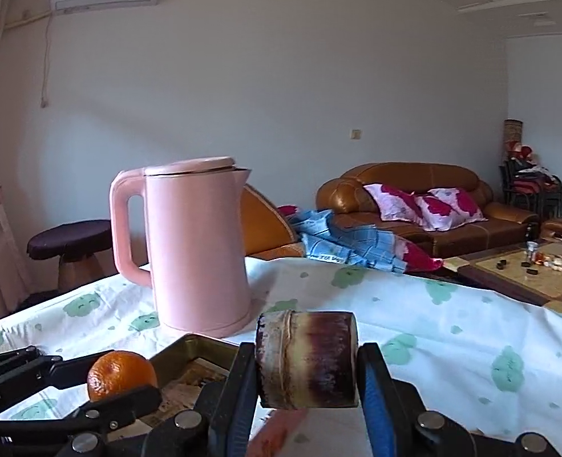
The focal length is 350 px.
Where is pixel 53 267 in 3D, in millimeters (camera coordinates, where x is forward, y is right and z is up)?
(2068, -1600, -232)

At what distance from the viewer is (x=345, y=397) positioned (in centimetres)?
9.9

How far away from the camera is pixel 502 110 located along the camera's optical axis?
373.9 cm

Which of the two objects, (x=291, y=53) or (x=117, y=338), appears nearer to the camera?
(x=117, y=338)

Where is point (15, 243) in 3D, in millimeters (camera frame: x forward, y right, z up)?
(1949, -1878, -53)

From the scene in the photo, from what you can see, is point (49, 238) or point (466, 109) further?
point (466, 109)

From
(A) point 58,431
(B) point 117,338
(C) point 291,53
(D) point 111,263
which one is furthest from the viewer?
(C) point 291,53

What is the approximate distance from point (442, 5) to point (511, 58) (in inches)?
53.23

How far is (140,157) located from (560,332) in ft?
8.184

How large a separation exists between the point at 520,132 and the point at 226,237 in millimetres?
4667

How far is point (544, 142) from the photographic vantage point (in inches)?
131.28

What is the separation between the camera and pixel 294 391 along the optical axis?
0.102 meters

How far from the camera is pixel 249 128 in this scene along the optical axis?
8.545 ft

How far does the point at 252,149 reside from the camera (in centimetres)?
264.6

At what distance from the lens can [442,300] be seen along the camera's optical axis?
0.413 metres

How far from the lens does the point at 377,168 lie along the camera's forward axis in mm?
2904

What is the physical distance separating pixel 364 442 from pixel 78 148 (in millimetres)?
2508

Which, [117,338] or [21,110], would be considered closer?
[117,338]

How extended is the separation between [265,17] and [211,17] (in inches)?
17.03

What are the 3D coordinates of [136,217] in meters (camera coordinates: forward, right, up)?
(2.210, -0.967, 0.087)

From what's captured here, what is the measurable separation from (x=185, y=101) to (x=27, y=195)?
1.330 meters

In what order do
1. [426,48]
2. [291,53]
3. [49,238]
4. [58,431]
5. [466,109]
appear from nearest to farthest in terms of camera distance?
1. [58,431]
2. [49,238]
3. [291,53]
4. [426,48]
5. [466,109]

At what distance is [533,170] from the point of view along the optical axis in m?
3.190
